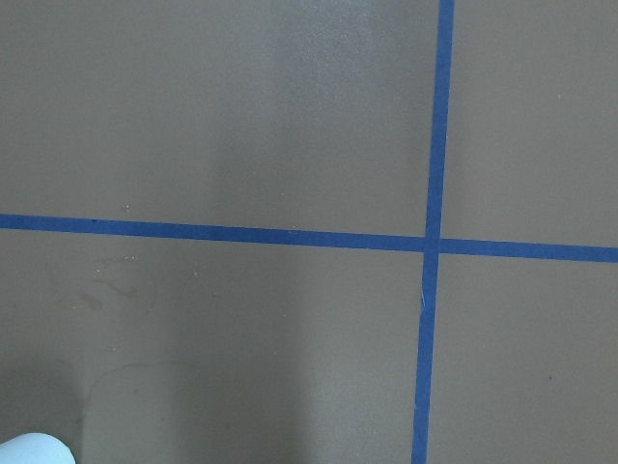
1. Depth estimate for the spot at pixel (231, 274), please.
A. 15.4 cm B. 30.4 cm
B
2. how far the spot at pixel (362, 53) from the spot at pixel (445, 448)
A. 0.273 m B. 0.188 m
A
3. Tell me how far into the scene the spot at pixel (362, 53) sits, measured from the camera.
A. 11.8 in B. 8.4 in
A
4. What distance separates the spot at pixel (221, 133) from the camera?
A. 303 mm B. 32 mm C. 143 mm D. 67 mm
A
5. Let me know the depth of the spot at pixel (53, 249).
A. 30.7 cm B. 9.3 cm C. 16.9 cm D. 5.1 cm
A
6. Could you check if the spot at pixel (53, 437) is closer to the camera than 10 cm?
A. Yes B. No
B
